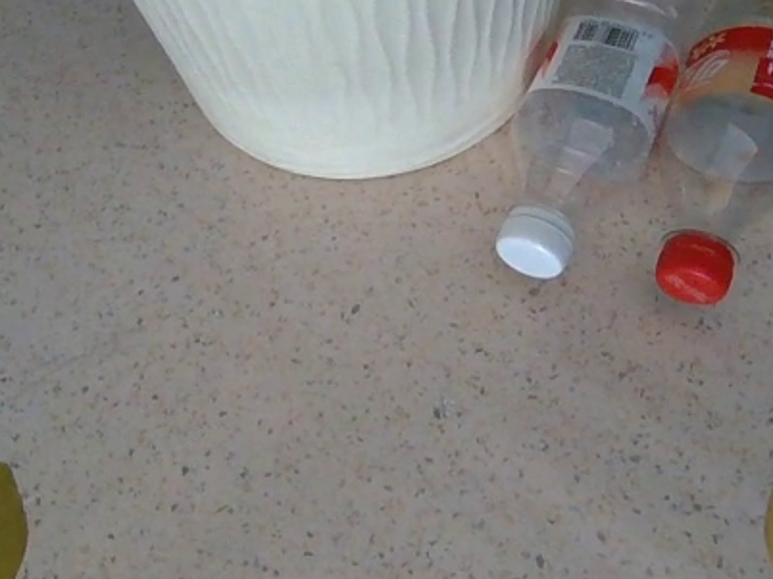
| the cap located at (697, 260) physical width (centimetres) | 2.9 |
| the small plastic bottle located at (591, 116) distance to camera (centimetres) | 33.4 |
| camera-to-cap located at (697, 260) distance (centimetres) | 30.8 |
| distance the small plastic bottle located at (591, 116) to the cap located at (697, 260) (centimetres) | 7.7 |
